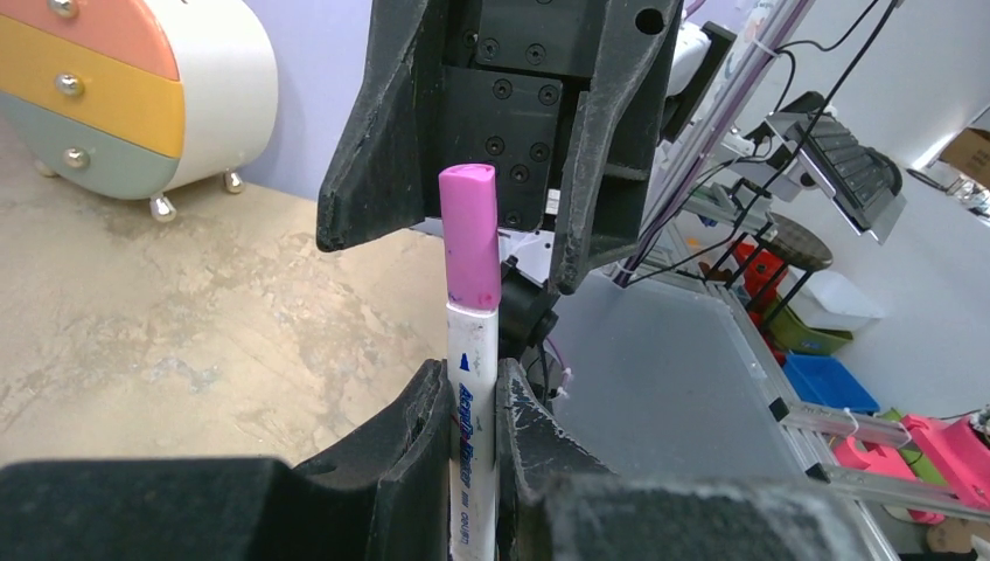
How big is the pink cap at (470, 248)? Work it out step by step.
Physical size ≈ 3.1 cm
Edge pixels: (466, 165), (474, 309)
Size in pixels = √((474 − 466)² + (309 − 165)²) = 144 px
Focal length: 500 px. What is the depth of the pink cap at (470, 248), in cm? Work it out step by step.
Depth = focal length × physical size / size in pixels = 500 × 3.1 / 144 = 10.8 cm
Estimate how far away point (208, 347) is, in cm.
50.6
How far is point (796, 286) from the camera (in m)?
1.940
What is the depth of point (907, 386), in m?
2.281
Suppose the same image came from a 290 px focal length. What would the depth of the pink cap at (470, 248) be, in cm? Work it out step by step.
Depth = focal length × physical size / size in pixels = 290 × 3.1 / 144 = 6.2 cm
